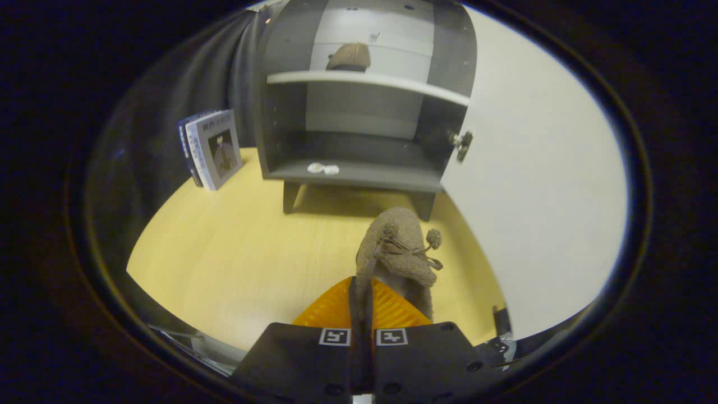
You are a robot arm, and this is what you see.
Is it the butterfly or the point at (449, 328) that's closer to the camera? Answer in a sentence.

There isn't a butterfly in this view.

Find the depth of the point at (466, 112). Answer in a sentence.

It's 22.4cm away.

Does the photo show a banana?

No.

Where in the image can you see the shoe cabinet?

(359, 112)

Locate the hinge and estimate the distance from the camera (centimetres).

(463, 142), 24.8cm

